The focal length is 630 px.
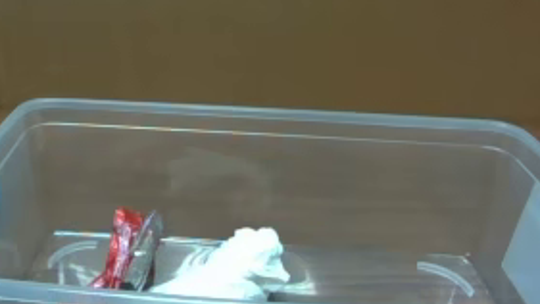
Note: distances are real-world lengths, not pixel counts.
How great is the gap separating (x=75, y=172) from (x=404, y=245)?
231 millimetres

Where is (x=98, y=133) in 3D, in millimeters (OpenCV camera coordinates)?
(-112, -12, 397)

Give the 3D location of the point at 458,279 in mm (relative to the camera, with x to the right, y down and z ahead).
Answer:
(119, 83, 432)

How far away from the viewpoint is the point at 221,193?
42.9cm

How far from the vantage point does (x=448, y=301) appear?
1.353ft

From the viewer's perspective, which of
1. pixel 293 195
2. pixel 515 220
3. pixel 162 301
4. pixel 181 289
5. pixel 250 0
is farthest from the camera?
pixel 250 0

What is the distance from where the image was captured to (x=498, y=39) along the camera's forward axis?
658mm

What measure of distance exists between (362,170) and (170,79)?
264mm

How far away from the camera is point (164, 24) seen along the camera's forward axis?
594 mm

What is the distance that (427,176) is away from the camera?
433 mm

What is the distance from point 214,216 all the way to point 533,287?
195 mm

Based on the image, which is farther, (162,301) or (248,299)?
(248,299)

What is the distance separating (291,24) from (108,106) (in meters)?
0.272

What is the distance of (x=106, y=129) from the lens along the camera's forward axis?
0.397 m

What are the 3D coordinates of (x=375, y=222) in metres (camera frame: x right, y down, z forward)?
(0.070, 0.048, 0.446)

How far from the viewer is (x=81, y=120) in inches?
15.43

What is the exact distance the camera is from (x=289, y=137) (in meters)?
0.417

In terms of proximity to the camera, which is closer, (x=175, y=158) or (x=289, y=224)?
(x=175, y=158)

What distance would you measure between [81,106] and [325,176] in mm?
168

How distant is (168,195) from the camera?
425 millimetres

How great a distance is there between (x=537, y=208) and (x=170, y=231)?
22.7 centimetres

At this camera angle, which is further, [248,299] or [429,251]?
[429,251]

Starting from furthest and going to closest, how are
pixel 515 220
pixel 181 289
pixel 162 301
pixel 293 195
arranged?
pixel 293 195
pixel 515 220
pixel 181 289
pixel 162 301
